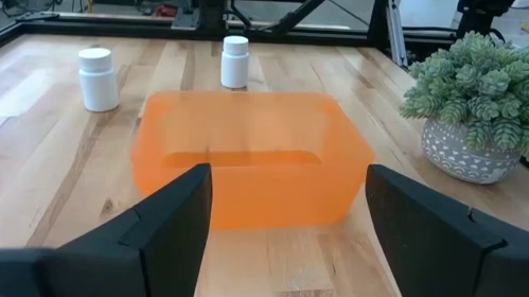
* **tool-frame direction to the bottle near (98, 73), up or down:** down
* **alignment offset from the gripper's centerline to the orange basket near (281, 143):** right: 0.5 inches, then down: 3.9 inches
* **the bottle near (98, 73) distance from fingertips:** 14.6 inches
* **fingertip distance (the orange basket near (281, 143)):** 10.6 inches
